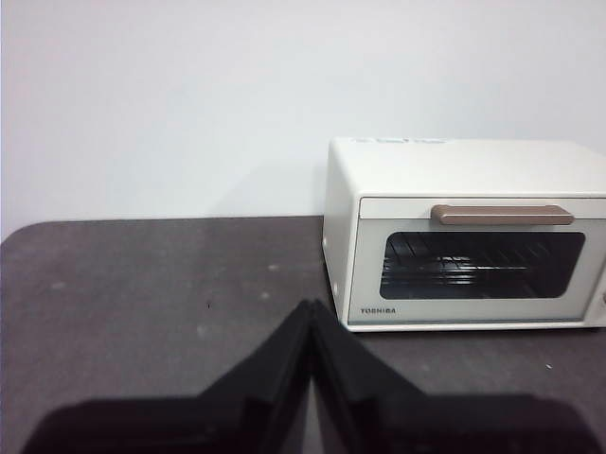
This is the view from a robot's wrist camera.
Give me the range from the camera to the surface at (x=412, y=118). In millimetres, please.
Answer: The surface at (x=412, y=118) sits about 787 millimetres away.
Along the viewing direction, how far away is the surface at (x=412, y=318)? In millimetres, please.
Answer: Somewhere near 506 millimetres.
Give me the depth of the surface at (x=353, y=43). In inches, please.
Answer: It's roughly 28.2 inches from the lens.
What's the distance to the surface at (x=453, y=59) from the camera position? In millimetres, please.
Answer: It's about 746 millimetres away.
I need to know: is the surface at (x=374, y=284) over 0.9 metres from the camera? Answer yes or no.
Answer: no
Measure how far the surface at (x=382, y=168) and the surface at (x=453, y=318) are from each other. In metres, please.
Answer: Straight line: 0.197 metres.
